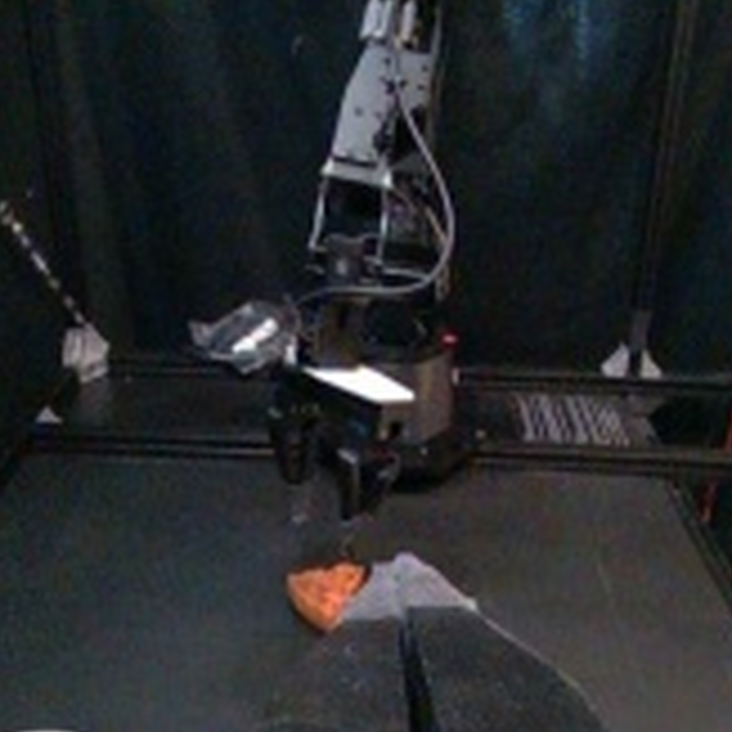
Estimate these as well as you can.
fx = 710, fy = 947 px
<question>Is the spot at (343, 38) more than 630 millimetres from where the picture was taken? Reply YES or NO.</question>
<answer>YES</answer>
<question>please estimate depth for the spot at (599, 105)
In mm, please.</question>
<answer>The depth is 994 millimetres.</answer>
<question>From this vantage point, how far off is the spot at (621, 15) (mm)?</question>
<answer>Its depth is about 966 millimetres.</answer>
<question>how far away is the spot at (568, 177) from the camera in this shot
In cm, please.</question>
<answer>I'd estimate 102.0 centimetres.</answer>
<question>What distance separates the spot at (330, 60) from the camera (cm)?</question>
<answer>Around 99.5 centimetres.</answer>
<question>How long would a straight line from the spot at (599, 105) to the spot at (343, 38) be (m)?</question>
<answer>That's roughly 0.358 metres.</answer>
